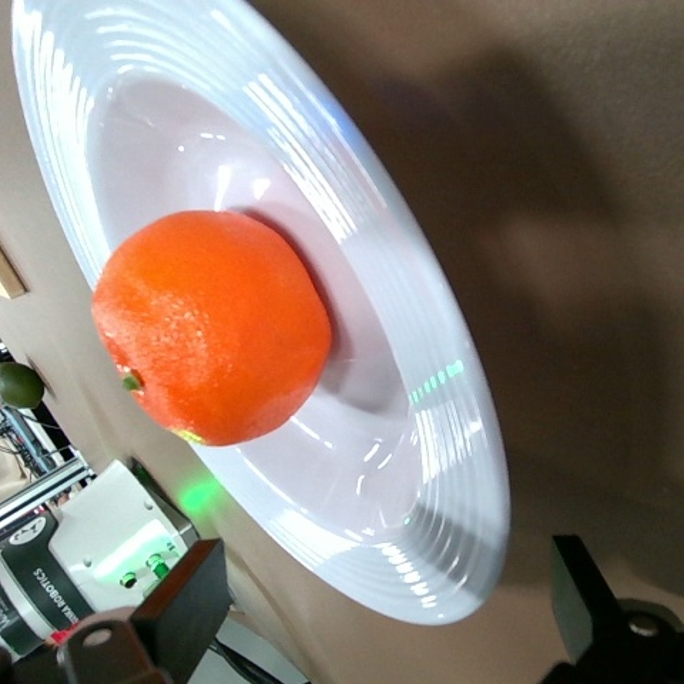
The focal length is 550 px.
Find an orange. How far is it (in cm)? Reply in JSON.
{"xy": [213, 324], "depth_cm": 14.7}
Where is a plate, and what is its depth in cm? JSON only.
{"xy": [164, 107], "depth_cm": 15.4}
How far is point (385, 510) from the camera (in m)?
0.184
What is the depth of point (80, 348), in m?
0.550
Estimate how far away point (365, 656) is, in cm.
39.0
